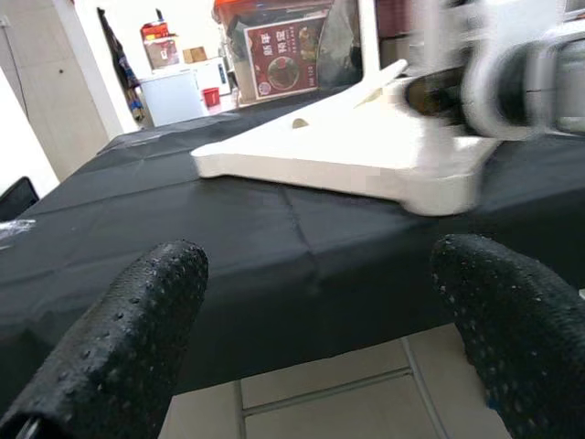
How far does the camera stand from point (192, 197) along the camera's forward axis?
435 mm

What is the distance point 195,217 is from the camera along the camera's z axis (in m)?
0.38

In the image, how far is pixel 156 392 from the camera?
0.07 meters

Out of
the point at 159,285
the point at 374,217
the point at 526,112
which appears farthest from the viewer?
the point at 374,217

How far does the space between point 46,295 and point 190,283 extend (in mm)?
255

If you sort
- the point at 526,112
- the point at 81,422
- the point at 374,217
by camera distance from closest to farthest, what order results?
the point at 81,422 < the point at 526,112 < the point at 374,217

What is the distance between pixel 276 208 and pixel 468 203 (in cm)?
16.7

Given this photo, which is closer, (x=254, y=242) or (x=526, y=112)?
(x=526, y=112)

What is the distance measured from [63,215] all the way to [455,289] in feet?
1.58

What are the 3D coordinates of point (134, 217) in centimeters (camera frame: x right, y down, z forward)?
(-17.6, -0.1, 40.9)

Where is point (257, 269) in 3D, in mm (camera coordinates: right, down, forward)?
(-27, 37, 270)

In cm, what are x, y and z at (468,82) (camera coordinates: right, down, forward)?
(9.7, -7.6, 20.7)

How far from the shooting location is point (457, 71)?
214 millimetres

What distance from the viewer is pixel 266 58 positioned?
0.73m

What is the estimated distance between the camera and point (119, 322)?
0.205 feet

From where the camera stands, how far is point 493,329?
0.07 meters

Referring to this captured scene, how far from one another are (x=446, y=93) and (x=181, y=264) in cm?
20.3

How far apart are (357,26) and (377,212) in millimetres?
554

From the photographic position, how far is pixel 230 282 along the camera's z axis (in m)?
0.27

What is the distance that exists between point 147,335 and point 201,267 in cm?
3.2

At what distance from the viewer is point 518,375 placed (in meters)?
0.07

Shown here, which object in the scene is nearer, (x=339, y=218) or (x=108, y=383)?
(x=108, y=383)

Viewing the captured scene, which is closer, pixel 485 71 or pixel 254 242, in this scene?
pixel 485 71
